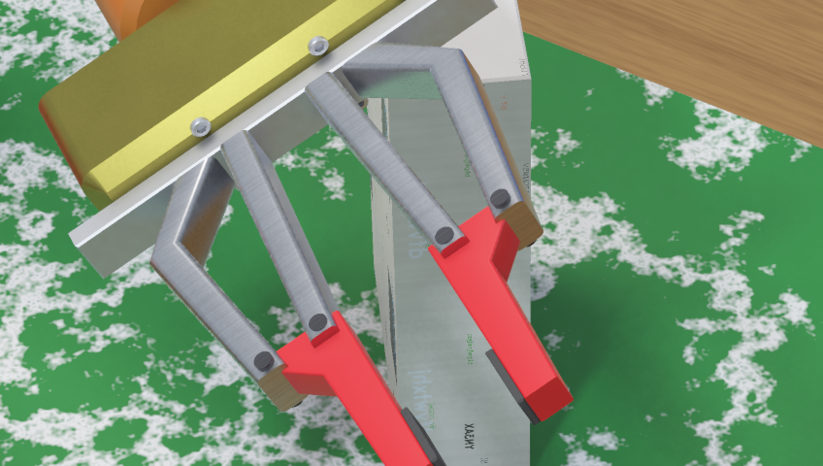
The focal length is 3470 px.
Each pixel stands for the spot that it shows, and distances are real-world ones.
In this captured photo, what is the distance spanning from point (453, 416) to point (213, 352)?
99mm

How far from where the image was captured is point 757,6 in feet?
6.894

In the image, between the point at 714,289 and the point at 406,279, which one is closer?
the point at 406,279

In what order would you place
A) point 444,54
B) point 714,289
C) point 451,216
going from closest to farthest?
point 444,54 → point 451,216 → point 714,289

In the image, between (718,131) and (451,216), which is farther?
(718,131)

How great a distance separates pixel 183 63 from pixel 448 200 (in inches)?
6.12

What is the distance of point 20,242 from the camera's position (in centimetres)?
113.7

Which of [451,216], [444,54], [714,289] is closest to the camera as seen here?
[444,54]

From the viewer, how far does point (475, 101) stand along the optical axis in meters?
0.798

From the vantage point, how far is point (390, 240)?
3.270 ft

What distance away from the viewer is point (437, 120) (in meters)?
0.950

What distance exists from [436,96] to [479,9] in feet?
0.084

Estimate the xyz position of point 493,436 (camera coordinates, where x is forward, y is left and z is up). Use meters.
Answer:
(1.047, -0.025, -0.061)

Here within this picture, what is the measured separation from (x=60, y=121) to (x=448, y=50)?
0.327ft

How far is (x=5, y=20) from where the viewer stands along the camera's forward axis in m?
1.212

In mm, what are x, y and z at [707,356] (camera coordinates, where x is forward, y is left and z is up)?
(1095, -94, -39)

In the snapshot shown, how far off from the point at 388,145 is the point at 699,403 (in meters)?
0.305

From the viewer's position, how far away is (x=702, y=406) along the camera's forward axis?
1.080 meters

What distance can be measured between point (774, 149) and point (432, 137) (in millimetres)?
235

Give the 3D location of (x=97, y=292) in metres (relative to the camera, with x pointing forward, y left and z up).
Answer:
(1.120, 0.101, -0.019)

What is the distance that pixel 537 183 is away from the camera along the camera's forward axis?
115.0cm

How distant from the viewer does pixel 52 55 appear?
1199 millimetres

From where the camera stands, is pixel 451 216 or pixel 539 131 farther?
pixel 539 131
